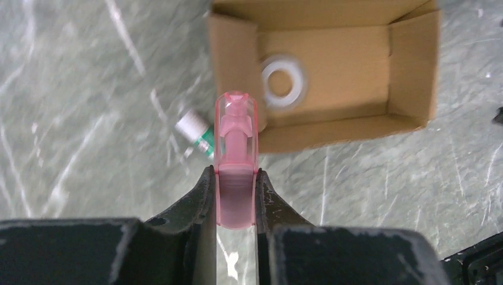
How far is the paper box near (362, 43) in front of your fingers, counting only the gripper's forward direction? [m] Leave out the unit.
0.151
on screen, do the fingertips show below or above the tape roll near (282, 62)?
below
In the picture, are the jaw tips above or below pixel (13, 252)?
above
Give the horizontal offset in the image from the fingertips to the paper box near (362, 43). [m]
right: 0.112
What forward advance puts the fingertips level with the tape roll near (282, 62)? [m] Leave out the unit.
0.121
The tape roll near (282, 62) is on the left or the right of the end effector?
right
